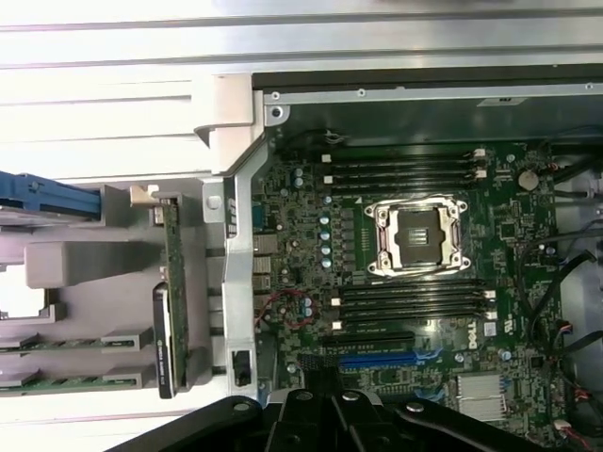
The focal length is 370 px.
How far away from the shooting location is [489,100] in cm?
22.8

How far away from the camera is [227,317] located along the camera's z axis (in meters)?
0.209

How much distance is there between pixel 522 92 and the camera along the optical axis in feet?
0.721

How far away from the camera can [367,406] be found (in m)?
0.102

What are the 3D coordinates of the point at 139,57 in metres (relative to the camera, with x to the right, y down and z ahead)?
(-0.167, -0.180, 0.383)

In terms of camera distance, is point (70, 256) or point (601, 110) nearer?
point (70, 256)

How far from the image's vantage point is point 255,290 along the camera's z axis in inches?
13.41

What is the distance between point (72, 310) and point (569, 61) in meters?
0.572

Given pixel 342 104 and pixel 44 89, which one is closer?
pixel 342 104

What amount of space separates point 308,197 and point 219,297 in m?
0.136

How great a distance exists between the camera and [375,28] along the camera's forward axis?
0.386m

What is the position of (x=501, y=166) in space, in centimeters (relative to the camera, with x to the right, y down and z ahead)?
(20.1, -6.4, 36.8)

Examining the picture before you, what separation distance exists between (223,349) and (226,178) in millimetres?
216

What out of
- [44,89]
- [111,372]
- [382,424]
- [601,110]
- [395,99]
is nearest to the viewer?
[382,424]

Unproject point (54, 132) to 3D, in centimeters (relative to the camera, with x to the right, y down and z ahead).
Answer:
(-25.4, -10.1, 37.8)

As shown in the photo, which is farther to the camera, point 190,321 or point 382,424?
point 190,321

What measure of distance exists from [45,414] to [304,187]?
344 millimetres

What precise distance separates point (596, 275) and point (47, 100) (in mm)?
597

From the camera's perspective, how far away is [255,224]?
353 mm

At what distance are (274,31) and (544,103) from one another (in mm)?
267

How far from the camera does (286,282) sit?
14.06 inches

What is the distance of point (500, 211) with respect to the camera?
0.367 m

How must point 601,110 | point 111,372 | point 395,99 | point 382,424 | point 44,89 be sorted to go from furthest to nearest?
1. point 44,89
2. point 111,372
3. point 601,110
4. point 395,99
5. point 382,424
